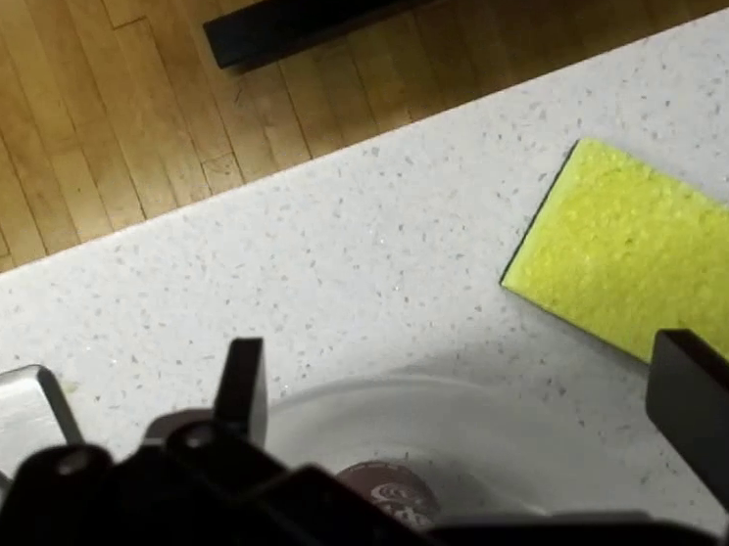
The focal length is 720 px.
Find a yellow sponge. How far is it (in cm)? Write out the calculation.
Pixel: (642, 260)
Opposite edges: (623, 349), (704, 196)
Size in pixels = √((704 - 623)² + (349 - 196)²) = 173 px
Physical size ≈ 7.0 cm
Depth = focal length × physical size / size in pixels = 720 × 7.0 / 173 = 29.1 cm
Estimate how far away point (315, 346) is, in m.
0.317
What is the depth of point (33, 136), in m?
1.173
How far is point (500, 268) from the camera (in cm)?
31.5
